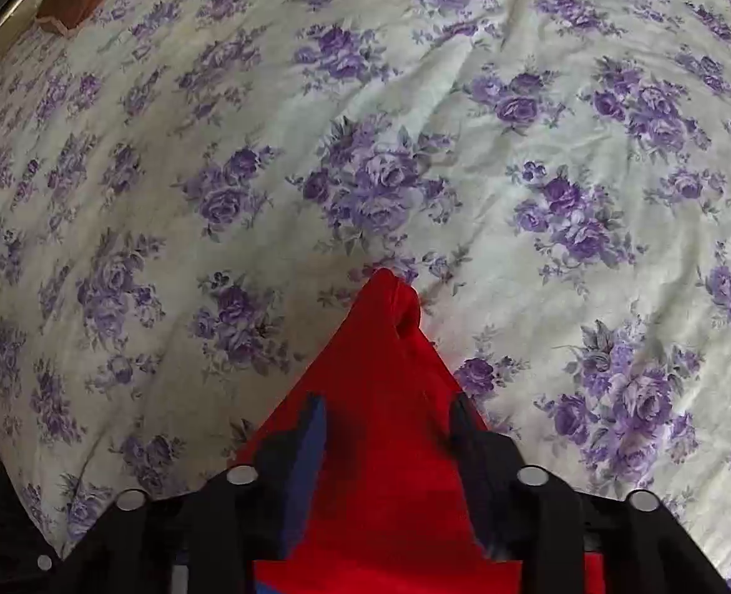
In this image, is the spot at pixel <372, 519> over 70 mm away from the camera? yes
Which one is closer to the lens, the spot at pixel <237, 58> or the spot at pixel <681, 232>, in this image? the spot at pixel <681, 232>
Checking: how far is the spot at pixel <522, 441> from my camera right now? about 143 mm
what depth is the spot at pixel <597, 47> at about 169 mm
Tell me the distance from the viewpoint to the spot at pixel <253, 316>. about 181 mm
